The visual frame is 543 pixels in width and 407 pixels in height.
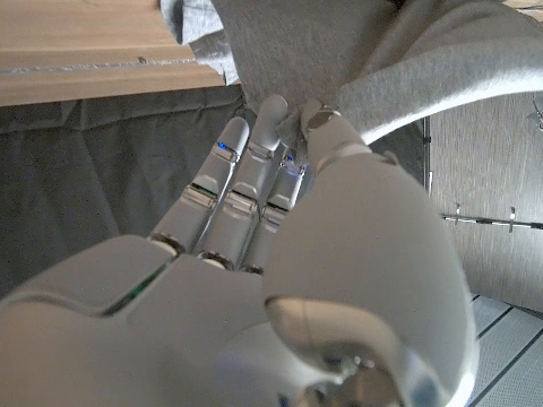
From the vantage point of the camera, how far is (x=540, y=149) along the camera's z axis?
1.43 metres

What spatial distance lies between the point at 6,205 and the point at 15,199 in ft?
0.07

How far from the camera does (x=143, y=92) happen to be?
626 millimetres

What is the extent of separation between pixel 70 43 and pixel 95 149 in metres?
0.38

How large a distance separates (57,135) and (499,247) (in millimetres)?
2348

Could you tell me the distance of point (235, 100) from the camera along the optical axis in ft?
2.36

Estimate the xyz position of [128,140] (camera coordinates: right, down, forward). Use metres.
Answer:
(-0.354, -0.143, 0.634)

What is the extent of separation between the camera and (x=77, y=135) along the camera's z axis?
59.3 centimetres

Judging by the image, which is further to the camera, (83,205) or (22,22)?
(83,205)

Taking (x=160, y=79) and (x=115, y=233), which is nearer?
(x=160, y=79)

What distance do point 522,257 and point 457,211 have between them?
0.45 metres

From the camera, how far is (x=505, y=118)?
4.910ft

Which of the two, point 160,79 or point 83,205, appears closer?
point 160,79

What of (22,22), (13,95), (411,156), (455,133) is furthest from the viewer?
(455,133)

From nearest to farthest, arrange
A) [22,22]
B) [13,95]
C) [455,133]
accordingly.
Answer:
[22,22] < [13,95] < [455,133]

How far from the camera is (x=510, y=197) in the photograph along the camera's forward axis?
5.166 feet

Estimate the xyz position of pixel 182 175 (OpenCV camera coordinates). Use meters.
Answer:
(-0.244, -0.070, 0.698)

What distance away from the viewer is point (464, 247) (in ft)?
5.86

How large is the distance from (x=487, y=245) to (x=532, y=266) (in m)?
0.25

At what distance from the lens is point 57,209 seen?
60.5 centimetres

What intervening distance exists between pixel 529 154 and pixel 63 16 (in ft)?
6.98

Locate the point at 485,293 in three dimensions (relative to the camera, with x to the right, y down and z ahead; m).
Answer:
(1.574, 0.611, 1.787)

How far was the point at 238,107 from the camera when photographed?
72.4 centimetres
